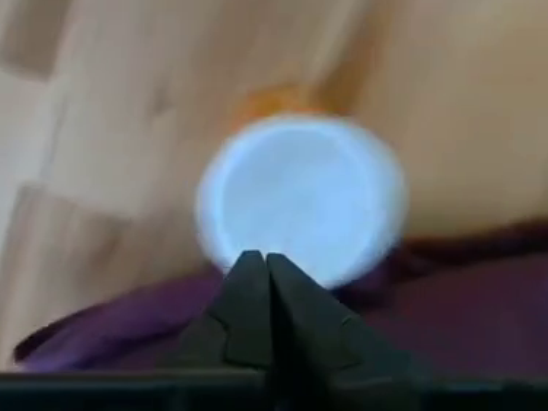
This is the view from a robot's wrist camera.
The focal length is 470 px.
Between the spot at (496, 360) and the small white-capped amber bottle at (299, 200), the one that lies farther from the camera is the spot at (496, 360).
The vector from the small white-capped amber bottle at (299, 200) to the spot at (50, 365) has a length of 3.8 in.
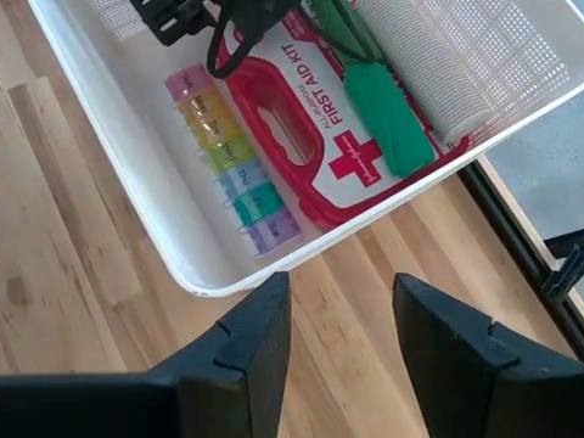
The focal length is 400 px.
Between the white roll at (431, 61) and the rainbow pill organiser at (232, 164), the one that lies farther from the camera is the rainbow pill organiser.
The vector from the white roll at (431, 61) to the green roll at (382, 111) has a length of 2.4 in.
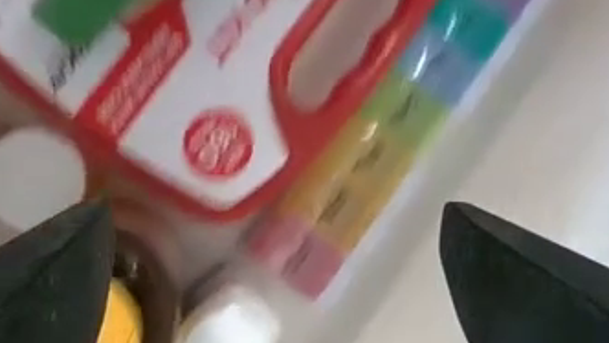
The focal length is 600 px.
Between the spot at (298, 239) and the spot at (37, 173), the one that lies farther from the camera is the spot at (298, 239).
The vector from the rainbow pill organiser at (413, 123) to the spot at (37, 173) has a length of 7.7 in.
